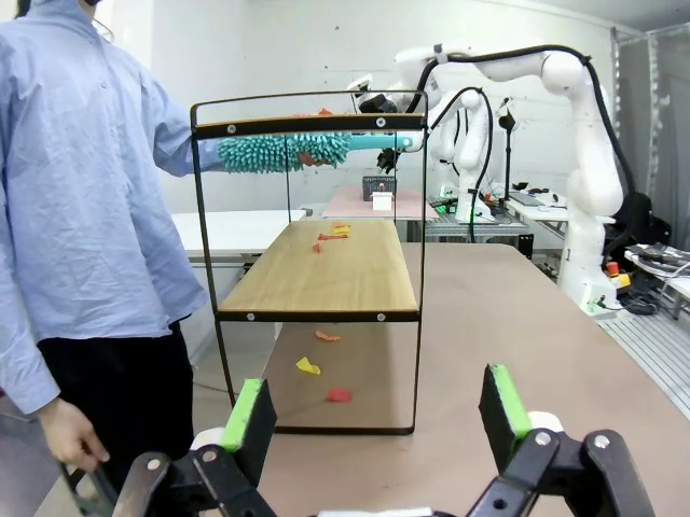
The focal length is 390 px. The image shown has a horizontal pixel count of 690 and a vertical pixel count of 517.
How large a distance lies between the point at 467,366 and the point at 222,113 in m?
2.62

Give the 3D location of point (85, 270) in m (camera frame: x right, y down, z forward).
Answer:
(-0.348, 0.008, 0.443)

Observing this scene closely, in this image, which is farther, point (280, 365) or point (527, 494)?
point (280, 365)

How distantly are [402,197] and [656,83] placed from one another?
2.85 m

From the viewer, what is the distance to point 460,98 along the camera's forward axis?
191.4 centimetres

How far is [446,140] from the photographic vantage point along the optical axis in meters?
2.68

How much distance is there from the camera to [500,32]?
10.242ft

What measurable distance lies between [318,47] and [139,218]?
328.7 cm

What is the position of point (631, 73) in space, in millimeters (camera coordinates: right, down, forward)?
(2872, -1919, 2823)

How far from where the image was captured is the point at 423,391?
1.631ft

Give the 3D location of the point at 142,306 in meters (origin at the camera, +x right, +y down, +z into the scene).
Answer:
(-0.301, 0.062, 0.526)

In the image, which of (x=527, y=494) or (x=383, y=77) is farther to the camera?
(x=383, y=77)

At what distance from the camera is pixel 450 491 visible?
1.099 ft

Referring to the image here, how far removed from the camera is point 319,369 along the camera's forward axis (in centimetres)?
54.9

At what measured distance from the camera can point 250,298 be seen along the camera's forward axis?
15.63 inches

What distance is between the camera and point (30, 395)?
0.34 m

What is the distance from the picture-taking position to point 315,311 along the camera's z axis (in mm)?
369

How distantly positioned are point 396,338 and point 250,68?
3409 mm

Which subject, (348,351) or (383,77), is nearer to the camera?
(348,351)

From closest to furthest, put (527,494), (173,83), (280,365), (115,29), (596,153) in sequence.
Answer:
(527,494) < (280,365) < (596,153) < (115,29) < (173,83)

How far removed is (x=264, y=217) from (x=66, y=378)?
121.1 cm

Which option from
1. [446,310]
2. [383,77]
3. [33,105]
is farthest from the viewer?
[383,77]

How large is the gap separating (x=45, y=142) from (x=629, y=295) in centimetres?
145.3
